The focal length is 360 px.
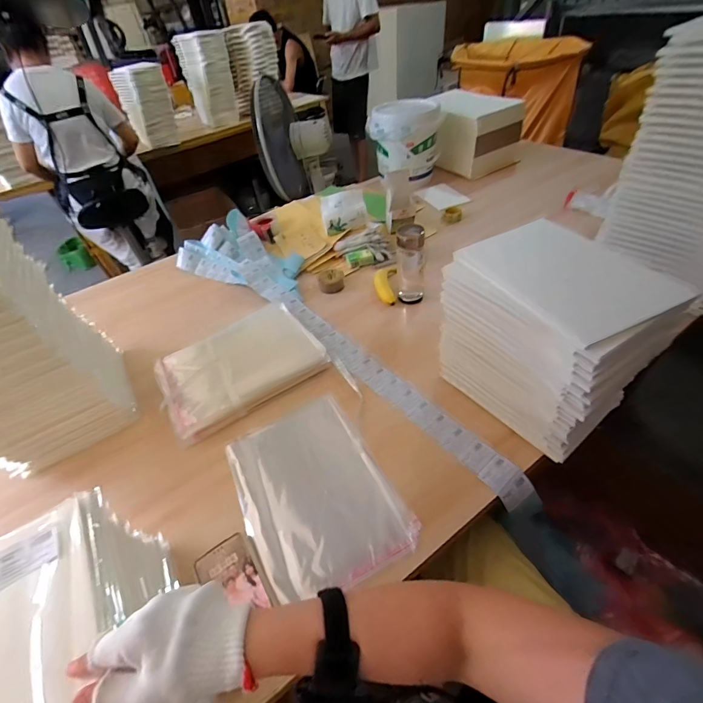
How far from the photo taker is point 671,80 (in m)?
0.63

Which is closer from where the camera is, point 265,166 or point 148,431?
point 148,431

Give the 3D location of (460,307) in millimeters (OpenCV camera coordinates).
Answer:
(177, -72, 583)

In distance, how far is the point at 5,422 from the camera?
609mm

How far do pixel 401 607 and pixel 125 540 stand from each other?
0.36 meters

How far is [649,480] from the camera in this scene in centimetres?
108.2

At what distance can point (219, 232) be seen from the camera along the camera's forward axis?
1177mm

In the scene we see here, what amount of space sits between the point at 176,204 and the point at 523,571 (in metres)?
2.69

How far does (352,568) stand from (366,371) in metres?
0.37

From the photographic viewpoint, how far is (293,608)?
0.30m

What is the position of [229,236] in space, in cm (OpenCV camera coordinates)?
(-40.3, -38.3, 118.8)

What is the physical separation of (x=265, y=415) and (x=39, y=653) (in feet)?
1.50

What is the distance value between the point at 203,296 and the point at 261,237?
0.908 ft

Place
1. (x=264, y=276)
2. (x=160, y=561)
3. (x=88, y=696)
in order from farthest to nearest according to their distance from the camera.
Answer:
(x=264, y=276) > (x=160, y=561) > (x=88, y=696)

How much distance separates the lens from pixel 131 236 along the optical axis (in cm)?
205.8

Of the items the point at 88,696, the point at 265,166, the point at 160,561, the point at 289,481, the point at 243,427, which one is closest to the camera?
the point at 88,696

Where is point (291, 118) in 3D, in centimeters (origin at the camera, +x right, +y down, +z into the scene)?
(-24.7, -96.6, 148.3)

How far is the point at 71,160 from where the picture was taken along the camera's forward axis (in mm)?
1719

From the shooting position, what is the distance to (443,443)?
0.64 m

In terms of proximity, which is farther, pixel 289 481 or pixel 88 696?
pixel 289 481

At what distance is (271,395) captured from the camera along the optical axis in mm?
741

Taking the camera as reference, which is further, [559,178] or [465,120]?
[465,120]

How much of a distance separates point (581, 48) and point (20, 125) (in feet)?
9.48
